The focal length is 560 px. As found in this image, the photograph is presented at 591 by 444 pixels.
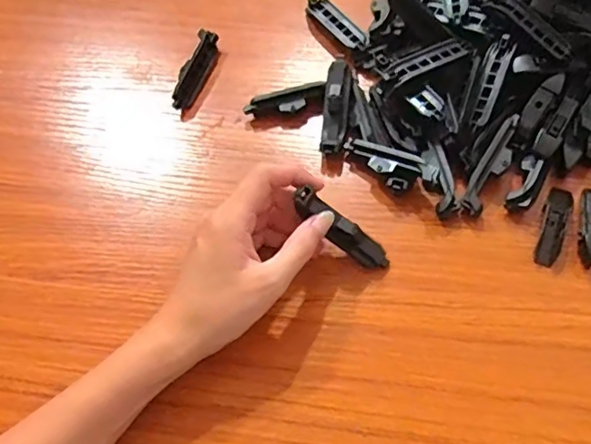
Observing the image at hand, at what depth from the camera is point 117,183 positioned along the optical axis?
0.413m

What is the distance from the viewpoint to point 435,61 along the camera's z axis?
1.260 feet

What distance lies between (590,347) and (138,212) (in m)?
0.308

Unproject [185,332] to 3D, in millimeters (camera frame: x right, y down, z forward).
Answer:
(-58, 59, 302)

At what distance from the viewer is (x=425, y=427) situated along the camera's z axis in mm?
311

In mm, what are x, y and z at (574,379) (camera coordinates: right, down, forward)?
(162, 92, 312)

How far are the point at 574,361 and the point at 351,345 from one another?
0.132 m

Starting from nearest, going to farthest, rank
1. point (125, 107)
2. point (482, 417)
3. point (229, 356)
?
point (482, 417) < point (229, 356) < point (125, 107)

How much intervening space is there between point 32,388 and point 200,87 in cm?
24.1

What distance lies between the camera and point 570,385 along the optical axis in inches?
12.24

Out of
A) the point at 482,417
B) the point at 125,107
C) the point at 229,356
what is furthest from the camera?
the point at 125,107

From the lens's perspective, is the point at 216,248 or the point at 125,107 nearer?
the point at 216,248

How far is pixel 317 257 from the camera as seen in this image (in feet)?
1.201

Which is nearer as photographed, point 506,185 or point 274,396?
point 274,396

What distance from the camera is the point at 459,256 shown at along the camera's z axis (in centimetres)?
35.7

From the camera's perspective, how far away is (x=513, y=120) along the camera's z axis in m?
0.370

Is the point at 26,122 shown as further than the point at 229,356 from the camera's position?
Yes

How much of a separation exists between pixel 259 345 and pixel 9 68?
12.62 inches

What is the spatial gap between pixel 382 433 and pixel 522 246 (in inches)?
5.87

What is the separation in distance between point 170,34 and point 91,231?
185 millimetres

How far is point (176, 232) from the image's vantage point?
394 mm

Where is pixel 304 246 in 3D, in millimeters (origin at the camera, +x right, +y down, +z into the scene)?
(6, 14, 326)

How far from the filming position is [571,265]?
0.344m
